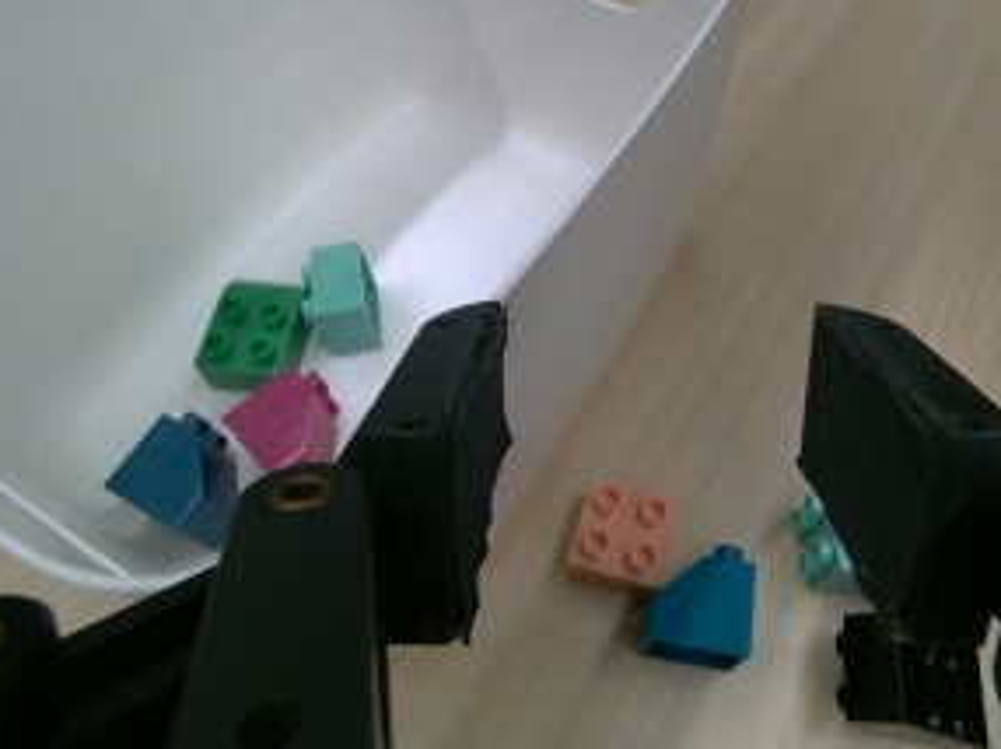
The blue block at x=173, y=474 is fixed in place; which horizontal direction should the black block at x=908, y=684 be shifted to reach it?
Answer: left
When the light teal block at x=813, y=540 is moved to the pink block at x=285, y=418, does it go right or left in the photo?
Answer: left
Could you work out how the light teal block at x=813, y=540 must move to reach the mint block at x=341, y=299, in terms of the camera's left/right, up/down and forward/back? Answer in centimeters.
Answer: 16.8 left, 8.3 up, 2.1 forward
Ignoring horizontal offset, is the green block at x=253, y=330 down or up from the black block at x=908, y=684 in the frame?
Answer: up
